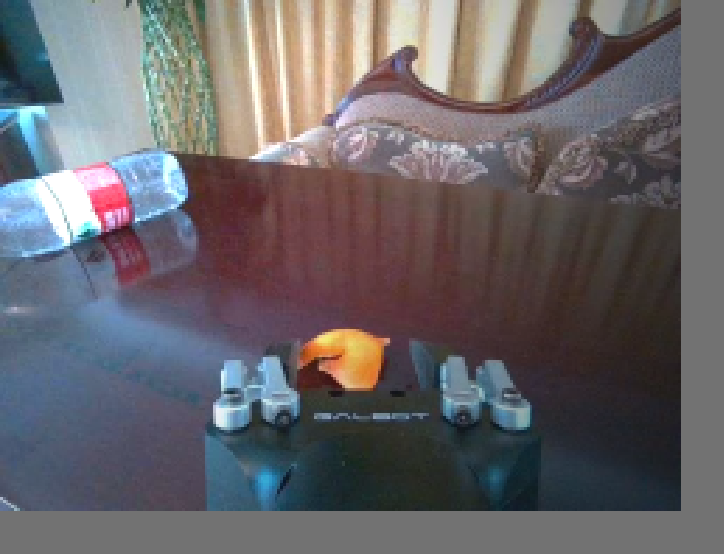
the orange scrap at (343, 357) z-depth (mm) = 222
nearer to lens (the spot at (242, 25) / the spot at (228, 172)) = spot at (228, 172)
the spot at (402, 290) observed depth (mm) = 302
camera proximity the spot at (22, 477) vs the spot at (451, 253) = spot at (22, 477)
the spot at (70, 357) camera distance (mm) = 256
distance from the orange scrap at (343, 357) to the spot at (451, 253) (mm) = 166
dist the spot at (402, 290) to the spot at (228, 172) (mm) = 360
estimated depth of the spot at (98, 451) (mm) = 199
